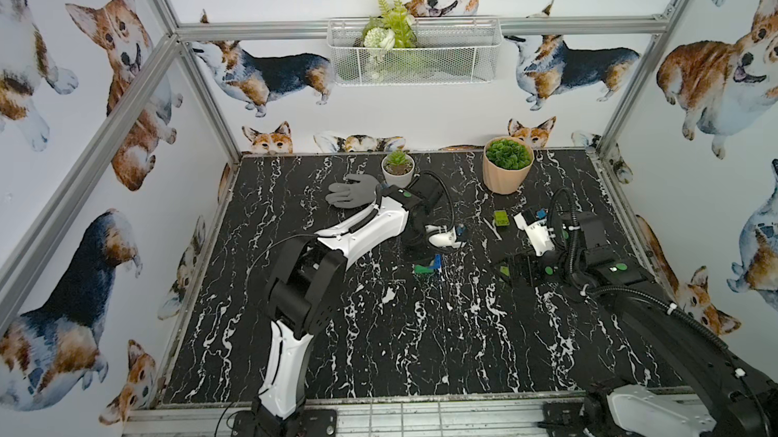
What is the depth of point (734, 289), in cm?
80.5
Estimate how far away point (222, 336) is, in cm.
87.8
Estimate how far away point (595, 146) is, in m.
1.286
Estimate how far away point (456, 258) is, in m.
0.999
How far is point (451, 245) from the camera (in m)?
0.845
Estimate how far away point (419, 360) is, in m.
0.842
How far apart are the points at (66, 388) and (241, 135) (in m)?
0.768
